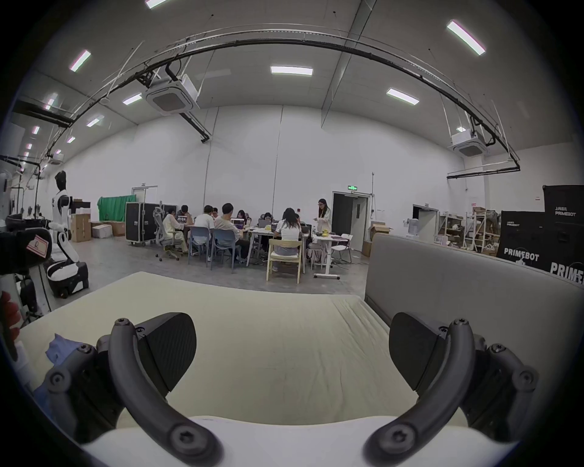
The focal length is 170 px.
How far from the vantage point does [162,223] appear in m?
3.114

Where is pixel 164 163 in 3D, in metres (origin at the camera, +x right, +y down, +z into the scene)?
(-5.246, -2.903, 5.491)

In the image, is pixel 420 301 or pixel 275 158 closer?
pixel 420 301

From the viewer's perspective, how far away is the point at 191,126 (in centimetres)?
541.3

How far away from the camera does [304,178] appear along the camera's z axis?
19.217ft

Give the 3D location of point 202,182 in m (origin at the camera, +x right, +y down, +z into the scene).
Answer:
(-3.289, -1.884, 5.683)

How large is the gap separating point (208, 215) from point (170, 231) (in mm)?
1009

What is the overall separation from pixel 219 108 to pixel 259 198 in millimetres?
4272

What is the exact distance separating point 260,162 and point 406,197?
6.002 metres

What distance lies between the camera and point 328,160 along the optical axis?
5.834 metres

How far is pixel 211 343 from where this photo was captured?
0.617 m

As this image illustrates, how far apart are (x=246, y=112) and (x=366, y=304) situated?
23.501ft

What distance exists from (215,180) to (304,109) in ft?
14.246

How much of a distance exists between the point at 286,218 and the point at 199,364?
101.06 inches

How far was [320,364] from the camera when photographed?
56.3 centimetres

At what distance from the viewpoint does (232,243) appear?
119.96 inches

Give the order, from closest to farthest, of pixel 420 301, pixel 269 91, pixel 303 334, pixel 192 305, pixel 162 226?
pixel 420 301 < pixel 303 334 < pixel 192 305 < pixel 162 226 < pixel 269 91

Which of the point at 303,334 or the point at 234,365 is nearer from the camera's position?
the point at 234,365

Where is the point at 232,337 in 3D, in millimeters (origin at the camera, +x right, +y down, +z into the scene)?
(-279, 487, 691)

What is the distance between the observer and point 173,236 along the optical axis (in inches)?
127.36

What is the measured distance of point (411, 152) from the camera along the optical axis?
5.930 meters

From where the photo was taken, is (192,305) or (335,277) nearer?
(192,305)

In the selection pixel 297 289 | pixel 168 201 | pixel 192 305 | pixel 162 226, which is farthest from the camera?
pixel 168 201
